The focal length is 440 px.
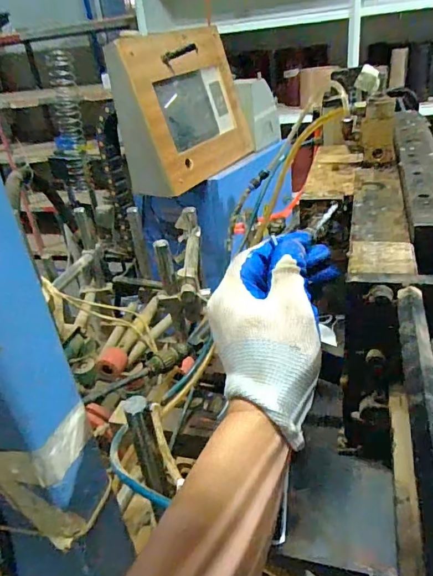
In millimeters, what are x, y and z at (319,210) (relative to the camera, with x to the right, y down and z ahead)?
(106, -80, 455)

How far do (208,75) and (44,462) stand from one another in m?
1.134

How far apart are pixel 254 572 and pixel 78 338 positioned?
69.2 centimetres

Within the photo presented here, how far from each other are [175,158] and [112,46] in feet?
0.901

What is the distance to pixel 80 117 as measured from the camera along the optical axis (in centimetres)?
149.6

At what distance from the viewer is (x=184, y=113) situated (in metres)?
1.124

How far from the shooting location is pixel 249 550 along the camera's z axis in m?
0.257

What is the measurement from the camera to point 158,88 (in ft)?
3.497

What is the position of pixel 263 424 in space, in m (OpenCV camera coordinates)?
(0.029, 0.085, 0.277)

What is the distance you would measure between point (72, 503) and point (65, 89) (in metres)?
1.378

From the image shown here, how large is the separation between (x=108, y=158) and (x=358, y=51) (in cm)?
137.4

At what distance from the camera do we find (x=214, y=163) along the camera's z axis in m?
1.205

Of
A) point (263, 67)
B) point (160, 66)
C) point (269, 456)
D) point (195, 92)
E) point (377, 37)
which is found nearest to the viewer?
point (269, 456)

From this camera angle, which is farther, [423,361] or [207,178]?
[207,178]

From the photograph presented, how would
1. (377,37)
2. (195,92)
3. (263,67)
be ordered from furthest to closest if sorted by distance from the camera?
(263,67) > (377,37) > (195,92)

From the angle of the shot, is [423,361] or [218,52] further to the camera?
[218,52]

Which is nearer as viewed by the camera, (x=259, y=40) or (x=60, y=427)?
(x=60, y=427)

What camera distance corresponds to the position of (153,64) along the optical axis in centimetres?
103.9

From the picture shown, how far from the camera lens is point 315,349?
29.3 centimetres

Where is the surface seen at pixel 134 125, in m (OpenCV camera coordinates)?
(-0.197, -0.391, 1.065)

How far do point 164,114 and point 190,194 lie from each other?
0.222m

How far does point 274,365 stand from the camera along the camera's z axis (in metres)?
0.286

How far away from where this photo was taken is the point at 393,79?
2.249 meters
